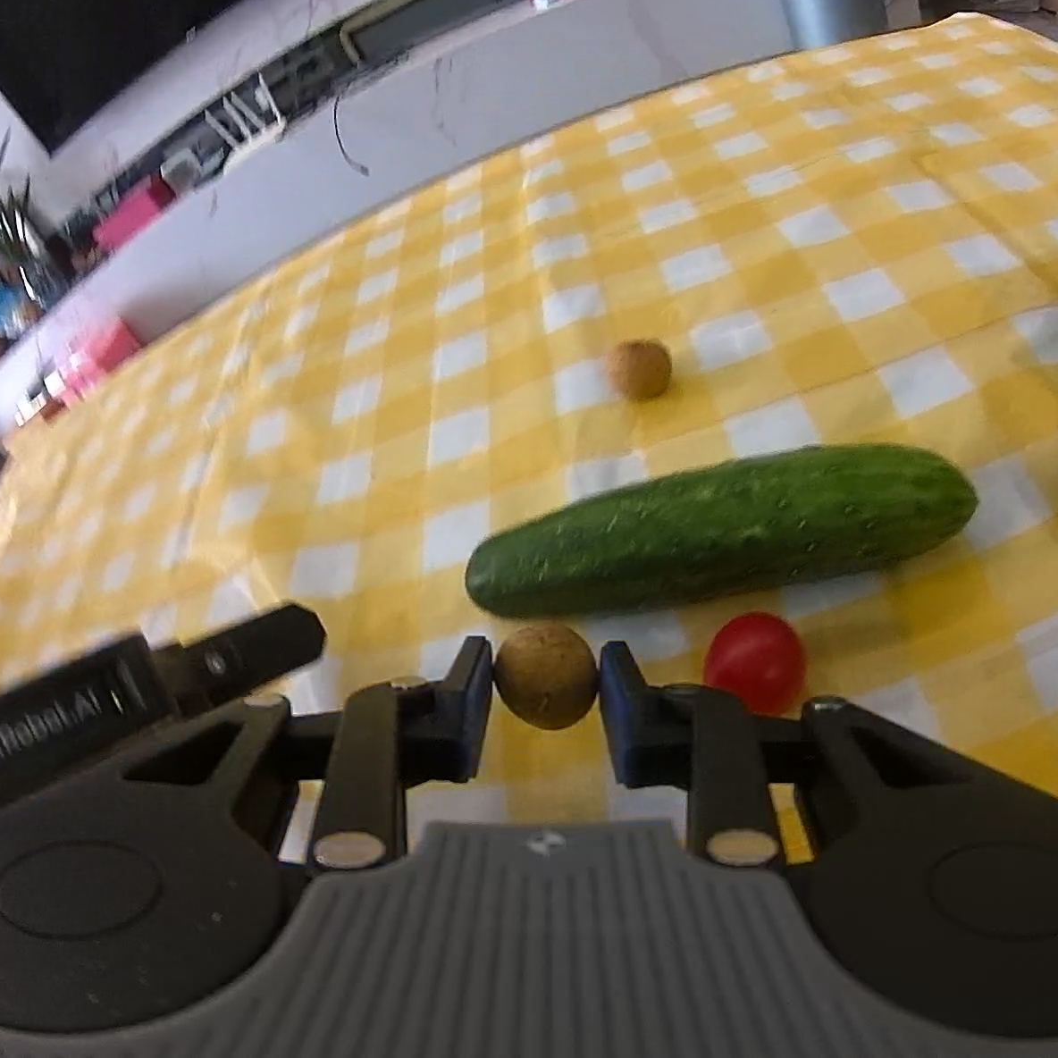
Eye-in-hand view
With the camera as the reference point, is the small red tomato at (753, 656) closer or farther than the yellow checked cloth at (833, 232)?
closer
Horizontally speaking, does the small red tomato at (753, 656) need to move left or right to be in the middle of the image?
left
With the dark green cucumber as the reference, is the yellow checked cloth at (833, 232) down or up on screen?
up
